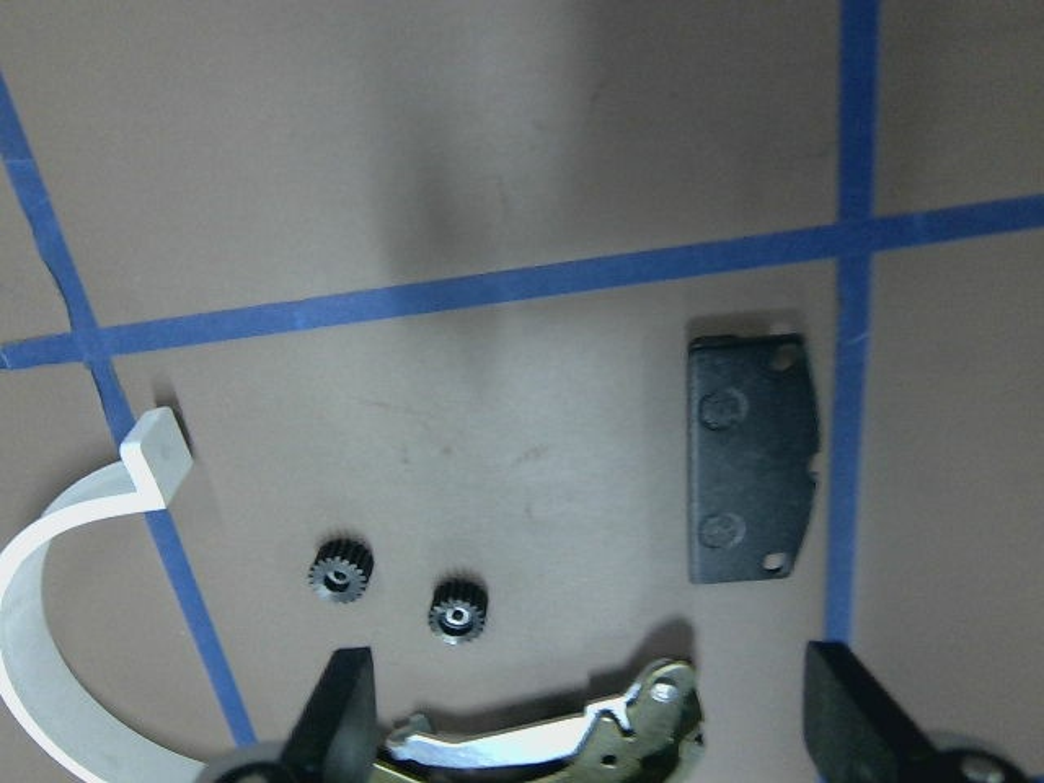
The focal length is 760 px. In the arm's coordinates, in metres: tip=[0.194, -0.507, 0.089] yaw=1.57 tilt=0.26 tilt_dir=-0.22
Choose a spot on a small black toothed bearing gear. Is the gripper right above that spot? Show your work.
Small black toothed bearing gear: pixel (459, 610)
Where the gripper would land: (581, 455)
Gap right in the image ≈ -0.045 m
Gap up in the image ≈ -0.062 m
Image right, in the arm's axes = (cos(yaw), sin(yaw)) = (cos(1.57), sin(1.57)) = (0.001, 1.000)
Image up, in the arm's axes = (-sin(yaw), cos(yaw)) = (-1.000, 0.001)
Move = gap right · image right + gap up · image up = -0.045 · (0.001, 1.000) + (-0.062) · (-1.000, 0.001) = (0.062, -0.045) m
Goal = tip + move = (0.194, -0.507) + (0.062, -0.045) = (0.256, -0.552) m
Length of the move = √(0.062² + (-0.045)²) = 0.077 m
Lined up (within 0.02 m)? 0.077 ≥ 0.02, so no
